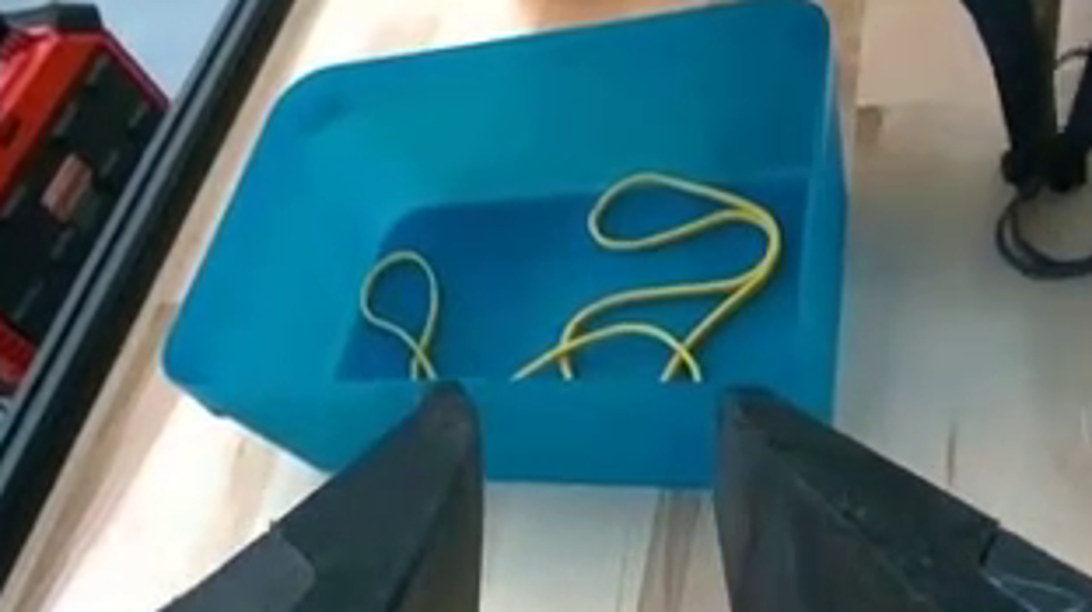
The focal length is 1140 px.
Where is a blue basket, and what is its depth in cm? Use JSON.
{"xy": [442, 155], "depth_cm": 39.6}
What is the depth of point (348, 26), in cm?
51.9
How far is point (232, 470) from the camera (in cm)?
37.9
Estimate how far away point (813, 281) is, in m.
0.27
